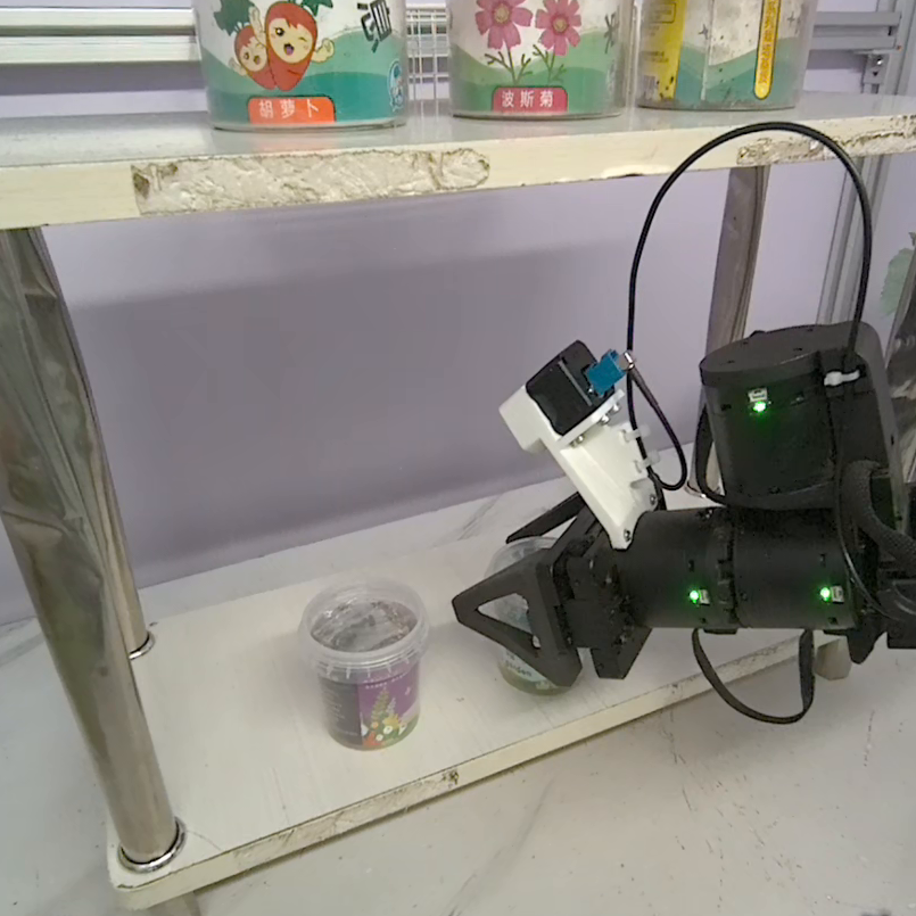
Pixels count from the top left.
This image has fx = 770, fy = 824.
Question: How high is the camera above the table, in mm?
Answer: Approx. 373 mm

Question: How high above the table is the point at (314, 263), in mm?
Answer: Approx. 227 mm

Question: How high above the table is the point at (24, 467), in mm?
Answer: Approx. 260 mm

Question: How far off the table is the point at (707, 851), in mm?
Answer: Approx. 0 mm

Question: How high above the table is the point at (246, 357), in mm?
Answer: Approx. 161 mm

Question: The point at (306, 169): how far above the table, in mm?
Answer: Approx. 342 mm

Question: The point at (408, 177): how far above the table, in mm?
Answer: Approx. 337 mm

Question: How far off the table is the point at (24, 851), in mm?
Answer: Approx. 0 mm

